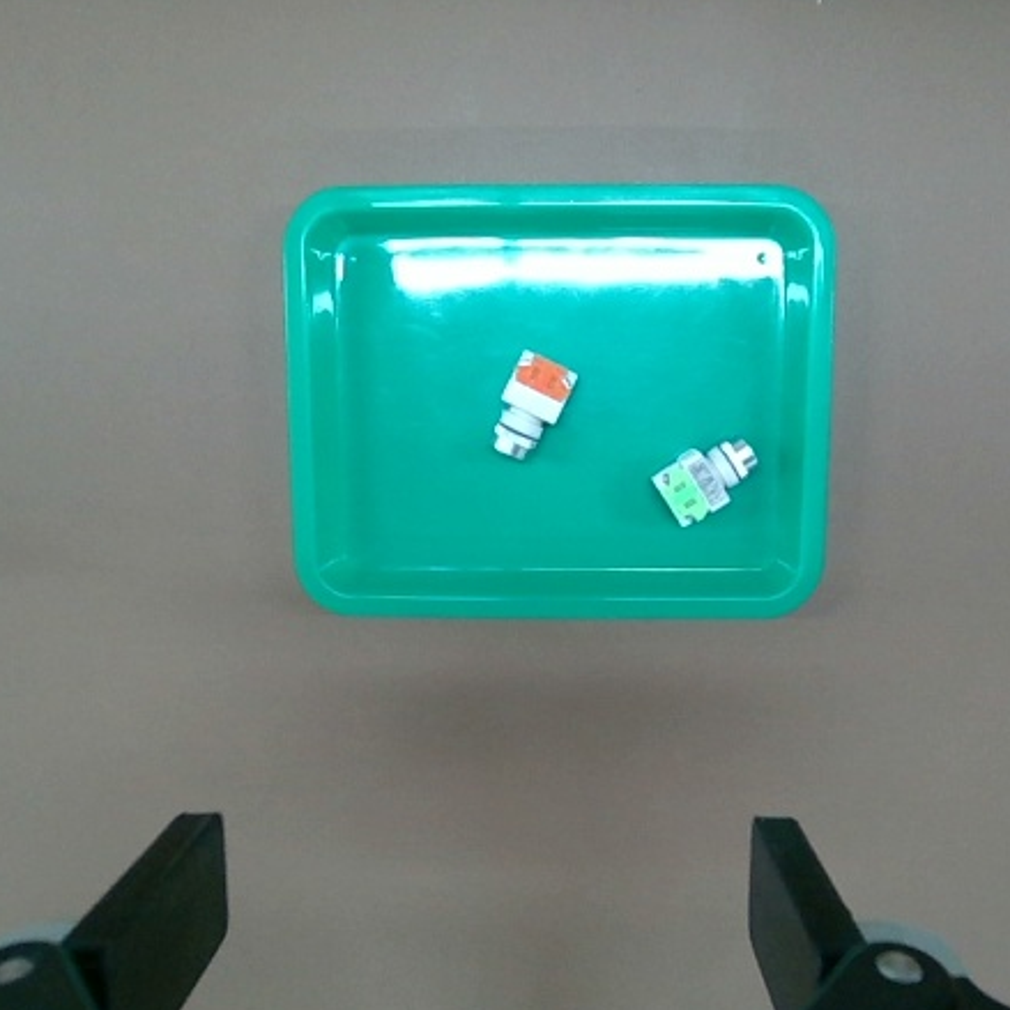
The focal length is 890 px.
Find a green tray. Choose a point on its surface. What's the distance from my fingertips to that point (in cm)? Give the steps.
Where the fingertips would meet: at (491, 837), depth ≈ 16.4 cm
Green tray: at (682, 295), depth ≈ 56.4 cm
Forward = object depth − fingertip depth = 56.4 − 16.4 = 40.0 cm
Right of the fingertips ≈ 9.5 cm
Down from the fingertips ≈ -19.2 cm
Straight-line distance = √(forward² + right² + down²) = √(40.0² + 9.5² + (-19.2)²) = 45.4 cm
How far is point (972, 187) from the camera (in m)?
0.550
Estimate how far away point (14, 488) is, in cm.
58.7
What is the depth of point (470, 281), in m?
0.564
